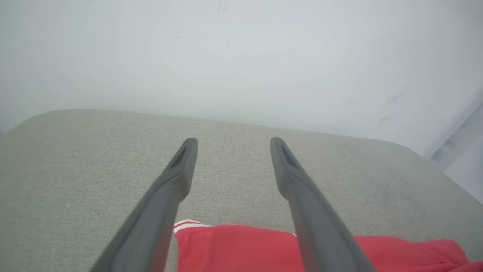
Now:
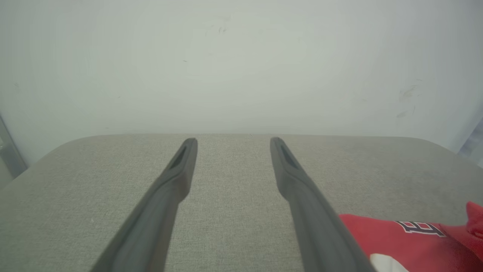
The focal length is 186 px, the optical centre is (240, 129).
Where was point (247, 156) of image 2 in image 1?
[236, 148]
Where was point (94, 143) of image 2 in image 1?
[72, 118]
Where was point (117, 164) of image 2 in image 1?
[97, 145]
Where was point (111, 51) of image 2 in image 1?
[96, 17]
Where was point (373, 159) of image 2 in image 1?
[356, 162]
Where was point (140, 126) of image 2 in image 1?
[123, 102]
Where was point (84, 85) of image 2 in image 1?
[62, 51]
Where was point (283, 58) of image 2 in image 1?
[281, 48]
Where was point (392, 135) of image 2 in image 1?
[373, 137]
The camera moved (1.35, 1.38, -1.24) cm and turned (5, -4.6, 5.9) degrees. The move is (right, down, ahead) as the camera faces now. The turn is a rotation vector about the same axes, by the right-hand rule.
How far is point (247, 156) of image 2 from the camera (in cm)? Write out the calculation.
Same point in image 1: (236, 148)
Lens distortion: small
Corrected for the turn = (236, 148) rotated by (-5, 4.6, -5.9) degrees = (254, 164)
Disparity in y = 164 - 156 = 8 px, too small to triangulate
Depth: about 40.4 cm
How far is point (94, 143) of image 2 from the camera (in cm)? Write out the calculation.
Same point in image 1: (72, 118)
Lens distortion: small
Corrected for the turn = (72, 118) rotated by (-5, 4.6, -5.9) degrees = (98, 150)
Disparity in y = 150 - 143 = 7 px, too small to triangulate
Depth: about 43.2 cm
